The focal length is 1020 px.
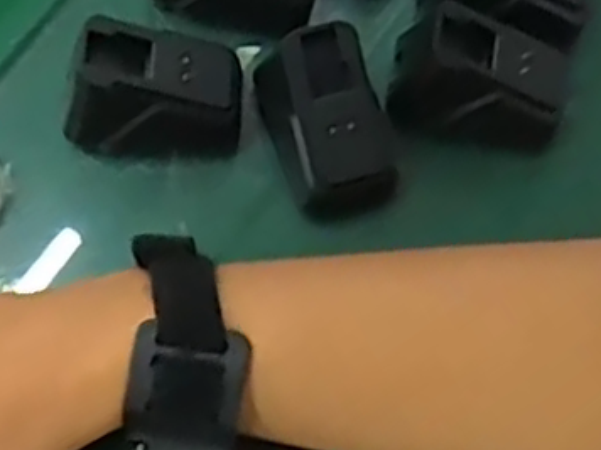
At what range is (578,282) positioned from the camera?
343 millimetres

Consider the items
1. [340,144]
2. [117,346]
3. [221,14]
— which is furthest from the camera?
[221,14]

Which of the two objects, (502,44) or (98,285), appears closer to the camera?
(98,285)

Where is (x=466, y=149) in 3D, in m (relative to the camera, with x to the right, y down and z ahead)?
(0.067, -0.030, 0.411)

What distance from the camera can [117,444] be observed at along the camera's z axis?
327 mm

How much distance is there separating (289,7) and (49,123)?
106mm

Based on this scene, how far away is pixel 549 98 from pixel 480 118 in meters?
0.03

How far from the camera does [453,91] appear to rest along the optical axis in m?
0.40

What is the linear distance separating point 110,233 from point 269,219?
6.2cm

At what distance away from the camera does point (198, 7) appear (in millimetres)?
427

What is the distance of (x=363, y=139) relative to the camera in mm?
385

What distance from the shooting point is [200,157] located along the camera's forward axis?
0.41 m

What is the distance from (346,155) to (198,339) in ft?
0.35

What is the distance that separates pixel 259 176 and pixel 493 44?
0.341 ft

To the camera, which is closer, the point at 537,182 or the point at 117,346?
the point at 117,346

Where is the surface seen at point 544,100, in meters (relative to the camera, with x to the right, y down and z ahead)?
(0.095, -0.048, 0.398)

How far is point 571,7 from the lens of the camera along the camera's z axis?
40.8cm

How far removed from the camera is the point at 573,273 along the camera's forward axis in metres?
0.34

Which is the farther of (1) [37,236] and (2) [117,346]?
(1) [37,236]

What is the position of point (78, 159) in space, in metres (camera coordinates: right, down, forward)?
(-0.087, -0.026, 0.403)

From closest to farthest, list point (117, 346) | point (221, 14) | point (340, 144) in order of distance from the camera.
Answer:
point (117, 346) < point (340, 144) < point (221, 14)

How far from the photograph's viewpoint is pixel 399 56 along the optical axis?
41.7 cm

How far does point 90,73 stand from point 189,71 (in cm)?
3.7
